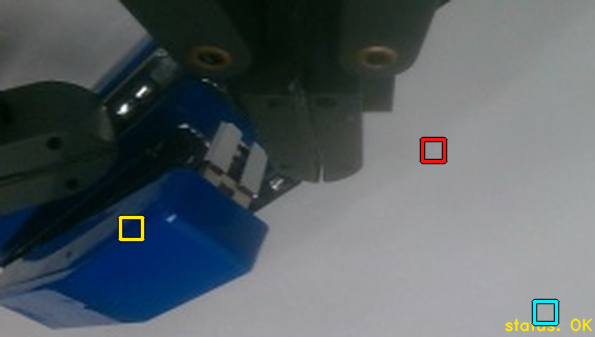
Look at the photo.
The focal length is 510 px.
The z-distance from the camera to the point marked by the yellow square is 109 millimeters.
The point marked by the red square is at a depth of 155 millimeters.
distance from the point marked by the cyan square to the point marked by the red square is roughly 102 millimeters
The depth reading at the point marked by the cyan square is 200 millimeters.
